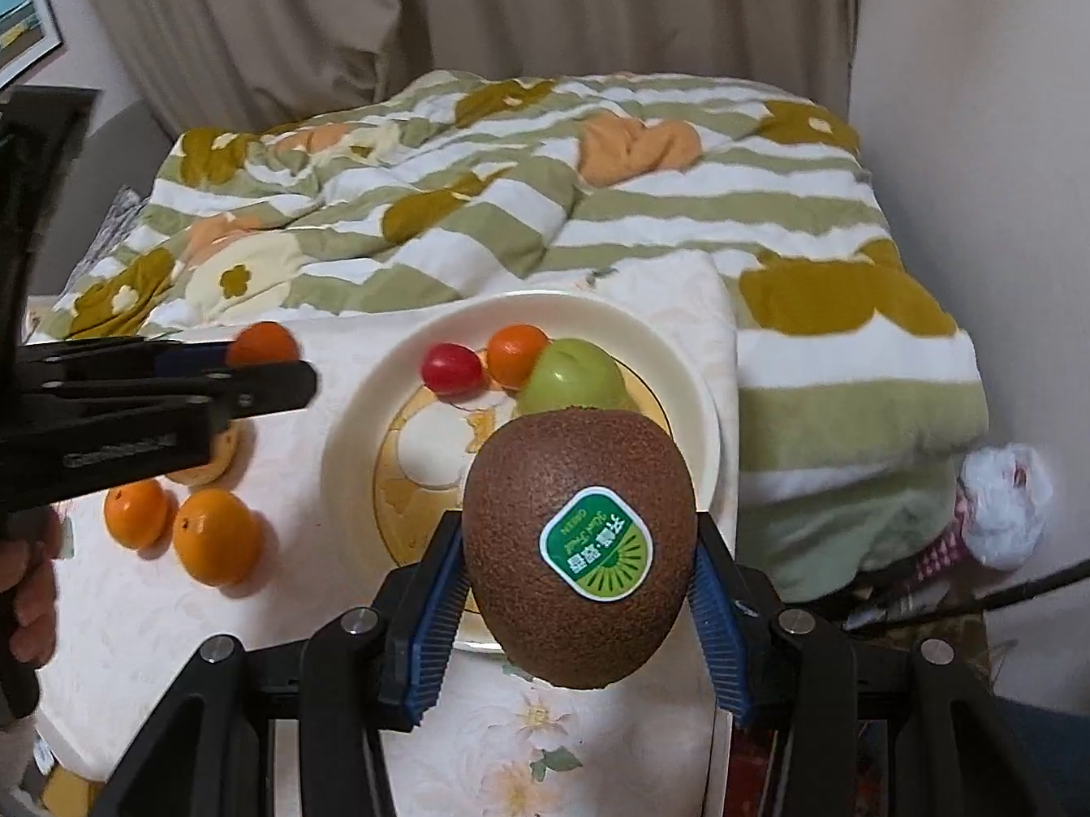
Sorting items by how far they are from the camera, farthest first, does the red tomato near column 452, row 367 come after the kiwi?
no
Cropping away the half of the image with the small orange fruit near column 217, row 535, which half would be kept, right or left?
right
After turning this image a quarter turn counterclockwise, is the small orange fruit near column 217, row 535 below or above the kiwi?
below
